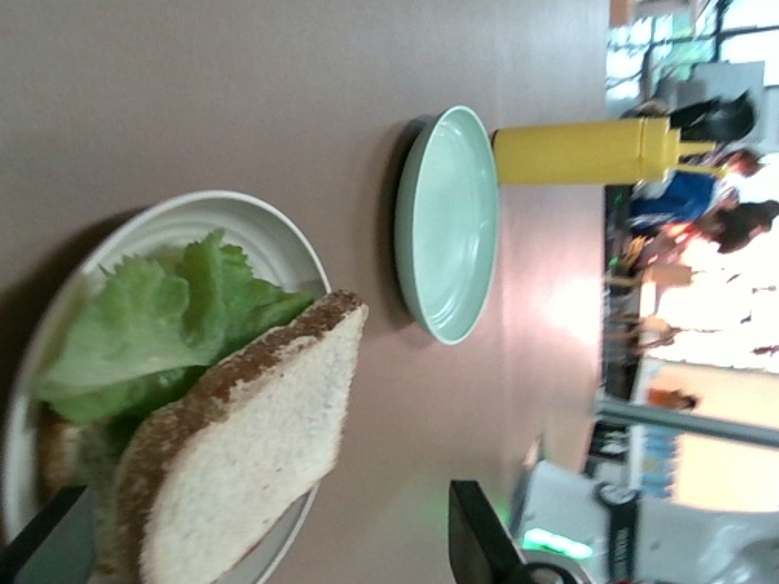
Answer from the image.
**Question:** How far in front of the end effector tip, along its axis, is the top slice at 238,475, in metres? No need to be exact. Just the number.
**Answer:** 0.07

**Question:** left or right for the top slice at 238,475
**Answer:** left

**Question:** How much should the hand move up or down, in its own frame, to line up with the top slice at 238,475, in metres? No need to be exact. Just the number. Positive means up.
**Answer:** -0.03

